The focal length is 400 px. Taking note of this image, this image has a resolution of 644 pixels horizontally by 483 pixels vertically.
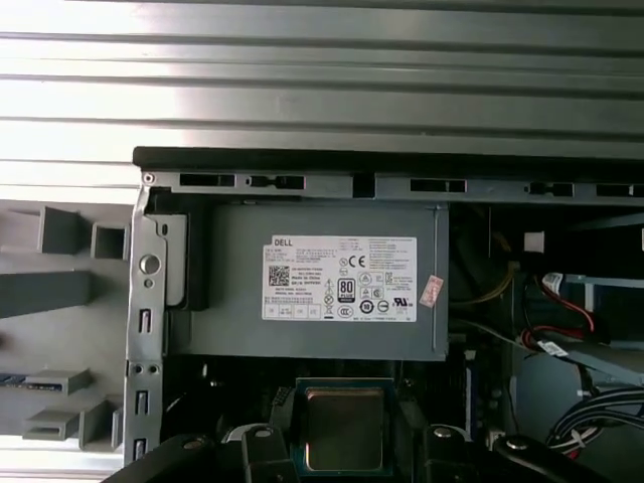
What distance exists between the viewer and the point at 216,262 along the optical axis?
0.201 metres

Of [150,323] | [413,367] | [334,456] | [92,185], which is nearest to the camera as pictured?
[334,456]

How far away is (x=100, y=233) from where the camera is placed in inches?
12.56

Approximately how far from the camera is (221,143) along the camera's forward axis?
14.35 inches

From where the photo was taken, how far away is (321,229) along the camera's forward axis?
20.2 cm

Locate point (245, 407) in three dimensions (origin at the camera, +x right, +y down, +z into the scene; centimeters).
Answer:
(-6.4, 13.6, 33.8)

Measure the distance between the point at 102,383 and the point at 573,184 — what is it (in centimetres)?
38.6

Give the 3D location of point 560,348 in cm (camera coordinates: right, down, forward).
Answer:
(15.9, 6.7, 26.1)

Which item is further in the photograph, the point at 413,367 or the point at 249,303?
the point at 413,367

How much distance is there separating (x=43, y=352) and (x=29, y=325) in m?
0.027

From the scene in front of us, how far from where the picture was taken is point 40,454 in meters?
0.352

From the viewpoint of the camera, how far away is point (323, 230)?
202 millimetres

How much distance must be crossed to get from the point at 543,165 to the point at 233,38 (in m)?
0.301

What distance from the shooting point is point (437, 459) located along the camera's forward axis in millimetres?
97

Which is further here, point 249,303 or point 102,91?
point 102,91

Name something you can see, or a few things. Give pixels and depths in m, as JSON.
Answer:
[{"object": "grey power-supply box", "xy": [322, 333], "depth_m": 0.201}, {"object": "cpu", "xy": [344, 427], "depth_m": 0.149}]

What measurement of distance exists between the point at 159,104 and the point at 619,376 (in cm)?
40.4

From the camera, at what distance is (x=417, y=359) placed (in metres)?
0.200
